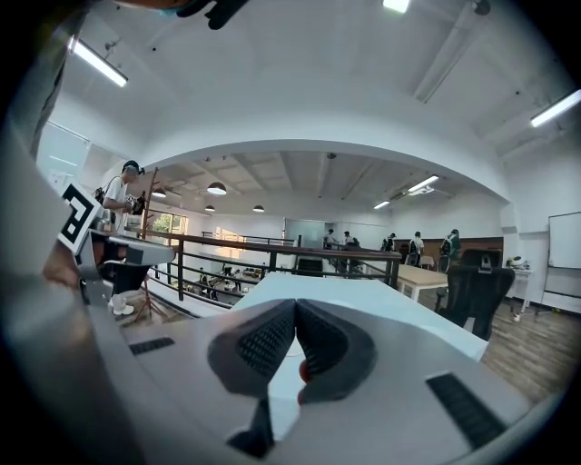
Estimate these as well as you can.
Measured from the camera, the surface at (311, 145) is 141 cm away.
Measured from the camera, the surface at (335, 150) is 143 cm away.
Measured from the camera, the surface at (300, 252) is 130 cm away.
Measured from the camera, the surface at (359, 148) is 132 cm away.
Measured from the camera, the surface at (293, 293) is 77 cm away.
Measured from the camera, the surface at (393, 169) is 349 cm away.
